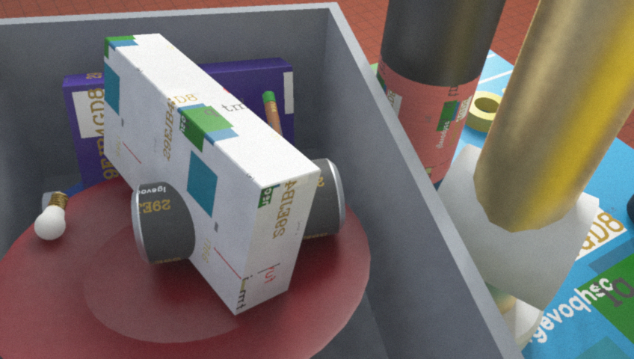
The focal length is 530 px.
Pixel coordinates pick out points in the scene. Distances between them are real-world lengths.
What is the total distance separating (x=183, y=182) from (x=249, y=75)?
16.0 cm

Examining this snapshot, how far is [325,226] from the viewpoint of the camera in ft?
1.148

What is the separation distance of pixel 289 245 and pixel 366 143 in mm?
129

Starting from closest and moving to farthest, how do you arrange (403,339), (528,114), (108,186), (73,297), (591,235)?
(528,114) → (73,297) → (403,339) → (108,186) → (591,235)

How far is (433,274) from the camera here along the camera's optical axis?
312mm

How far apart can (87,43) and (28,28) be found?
0.144 feet

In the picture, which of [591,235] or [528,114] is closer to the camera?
[528,114]

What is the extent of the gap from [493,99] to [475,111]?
0.039 meters

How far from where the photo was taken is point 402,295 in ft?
1.210

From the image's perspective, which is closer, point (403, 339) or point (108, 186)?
point (403, 339)

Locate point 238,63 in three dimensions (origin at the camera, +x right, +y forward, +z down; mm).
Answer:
(-69, 469, -102)

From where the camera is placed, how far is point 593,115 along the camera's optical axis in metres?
0.274

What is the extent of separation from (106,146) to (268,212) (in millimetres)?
191

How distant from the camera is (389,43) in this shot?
426 mm

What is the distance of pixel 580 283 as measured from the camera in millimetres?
486

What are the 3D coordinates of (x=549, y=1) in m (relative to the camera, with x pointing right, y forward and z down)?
(0.116, 0.264, -0.088)

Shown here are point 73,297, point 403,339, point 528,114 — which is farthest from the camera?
point 403,339

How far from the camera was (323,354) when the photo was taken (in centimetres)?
41.7

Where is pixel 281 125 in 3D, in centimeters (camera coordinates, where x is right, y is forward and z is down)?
(-3.2, 48.2, -4.9)

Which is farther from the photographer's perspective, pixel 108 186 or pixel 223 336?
pixel 108 186

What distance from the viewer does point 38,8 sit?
2.076m

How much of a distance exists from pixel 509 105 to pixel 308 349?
0.586 ft

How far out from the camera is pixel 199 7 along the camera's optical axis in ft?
7.111
